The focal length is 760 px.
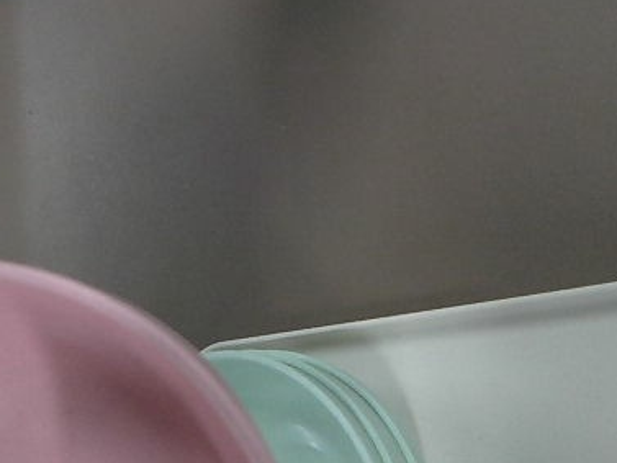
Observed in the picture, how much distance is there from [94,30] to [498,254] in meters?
0.303

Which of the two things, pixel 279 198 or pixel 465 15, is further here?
pixel 279 198

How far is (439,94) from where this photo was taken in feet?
1.217

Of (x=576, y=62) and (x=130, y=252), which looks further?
(x=130, y=252)

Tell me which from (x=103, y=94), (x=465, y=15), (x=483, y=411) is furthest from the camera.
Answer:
(x=103, y=94)

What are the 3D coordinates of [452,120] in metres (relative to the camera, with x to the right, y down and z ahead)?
(0.068, -0.053, 0.366)

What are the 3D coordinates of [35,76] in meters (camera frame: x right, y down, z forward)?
(-0.191, -0.108, 0.509)

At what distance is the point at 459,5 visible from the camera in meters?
0.372

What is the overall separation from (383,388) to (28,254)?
10.19 inches

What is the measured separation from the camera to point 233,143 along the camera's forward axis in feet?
1.392

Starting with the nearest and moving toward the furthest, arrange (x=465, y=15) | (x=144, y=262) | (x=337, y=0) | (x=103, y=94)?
(x=465, y=15), (x=337, y=0), (x=144, y=262), (x=103, y=94)

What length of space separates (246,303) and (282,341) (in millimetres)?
31

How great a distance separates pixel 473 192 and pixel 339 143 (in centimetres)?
7.5

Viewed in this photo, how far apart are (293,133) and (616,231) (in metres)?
0.165

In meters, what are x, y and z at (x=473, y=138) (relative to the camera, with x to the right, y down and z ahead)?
(0.077, -0.044, 0.361)

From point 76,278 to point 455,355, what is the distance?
0.791 feet

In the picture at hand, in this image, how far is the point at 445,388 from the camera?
0.351 metres

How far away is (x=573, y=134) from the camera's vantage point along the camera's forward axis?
0.341 m

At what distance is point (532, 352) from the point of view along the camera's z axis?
336 millimetres

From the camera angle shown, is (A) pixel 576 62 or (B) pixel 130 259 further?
(B) pixel 130 259

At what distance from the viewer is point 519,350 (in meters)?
0.339

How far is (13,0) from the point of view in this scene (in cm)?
52.8

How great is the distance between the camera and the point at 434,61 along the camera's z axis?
374 mm
